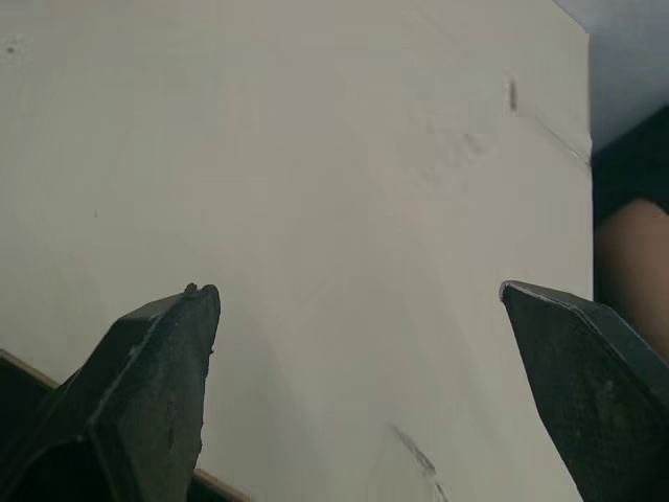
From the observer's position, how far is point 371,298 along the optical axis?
0.595 feet

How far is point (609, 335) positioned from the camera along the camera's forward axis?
64 mm

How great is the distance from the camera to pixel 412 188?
0.242 m

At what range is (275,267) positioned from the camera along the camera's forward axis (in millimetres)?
166

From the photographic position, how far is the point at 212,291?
0.327ft

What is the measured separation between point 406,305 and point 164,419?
0.135 metres

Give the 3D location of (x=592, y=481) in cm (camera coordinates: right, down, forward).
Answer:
(4.2, 3.8, 6.7)

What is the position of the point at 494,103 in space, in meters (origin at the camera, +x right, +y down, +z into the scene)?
(0.140, -0.129, 0.357)

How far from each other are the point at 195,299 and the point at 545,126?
40.2cm

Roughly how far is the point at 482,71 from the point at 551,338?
35.9 cm

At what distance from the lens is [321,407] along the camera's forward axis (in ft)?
0.474

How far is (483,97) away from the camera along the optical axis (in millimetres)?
351

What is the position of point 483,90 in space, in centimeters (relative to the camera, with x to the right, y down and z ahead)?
(13.0, -14.0, 35.7)

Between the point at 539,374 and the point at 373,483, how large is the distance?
0.279ft

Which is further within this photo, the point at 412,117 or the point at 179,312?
the point at 412,117

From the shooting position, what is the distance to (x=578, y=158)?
39.4 cm

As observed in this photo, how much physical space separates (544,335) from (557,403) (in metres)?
0.013

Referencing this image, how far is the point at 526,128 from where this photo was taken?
1.201 feet

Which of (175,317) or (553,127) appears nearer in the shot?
(175,317)

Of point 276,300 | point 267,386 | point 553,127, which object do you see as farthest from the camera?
point 553,127

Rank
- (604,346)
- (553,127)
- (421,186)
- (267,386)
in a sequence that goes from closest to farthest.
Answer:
1. (604,346)
2. (267,386)
3. (421,186)
4. (553,127)

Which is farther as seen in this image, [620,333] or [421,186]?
[421,186]

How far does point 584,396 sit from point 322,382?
0.098 m
